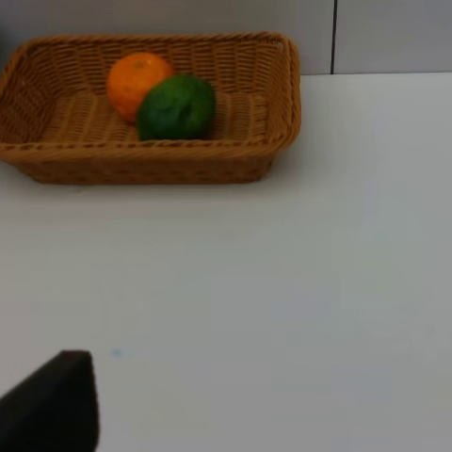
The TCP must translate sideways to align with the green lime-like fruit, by 78 mm to the left.
